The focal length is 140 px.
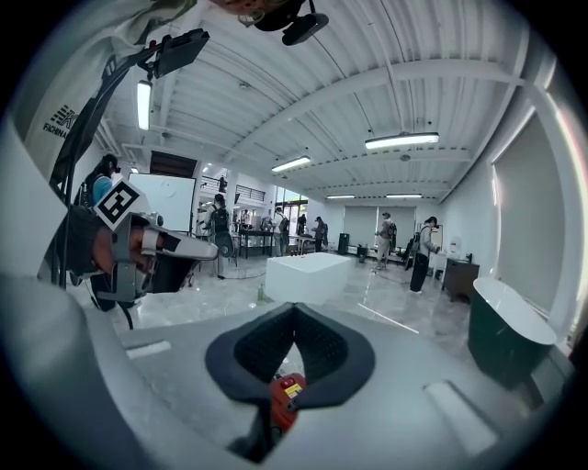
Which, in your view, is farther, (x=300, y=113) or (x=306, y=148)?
(x=306, y=148)

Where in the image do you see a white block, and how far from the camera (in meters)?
[310, 275], 1.528 meters

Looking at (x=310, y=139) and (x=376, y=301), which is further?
(x=310, y=139)

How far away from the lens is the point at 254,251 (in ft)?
14.40

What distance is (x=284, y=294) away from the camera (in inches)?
66.58

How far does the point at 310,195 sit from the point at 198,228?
12.637 ft

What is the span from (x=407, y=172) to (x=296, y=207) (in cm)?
376.9

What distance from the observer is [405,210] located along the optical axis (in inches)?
178.85

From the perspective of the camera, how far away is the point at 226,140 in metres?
2.61

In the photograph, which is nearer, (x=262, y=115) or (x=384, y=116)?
(x=384, y=116)

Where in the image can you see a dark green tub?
(505,353)

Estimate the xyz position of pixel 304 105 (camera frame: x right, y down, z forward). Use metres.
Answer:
(0.119, -1.781, 1.503)

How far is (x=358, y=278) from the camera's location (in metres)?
3.12

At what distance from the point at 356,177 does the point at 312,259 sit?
3406 millimetres

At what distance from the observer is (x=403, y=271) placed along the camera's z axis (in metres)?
3.99

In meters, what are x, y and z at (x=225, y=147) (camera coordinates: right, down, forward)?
(-1.507, -1.844, 2.487)

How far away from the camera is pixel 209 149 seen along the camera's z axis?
9.531 feet

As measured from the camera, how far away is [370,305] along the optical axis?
1816 mm

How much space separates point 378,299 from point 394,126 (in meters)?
2.95
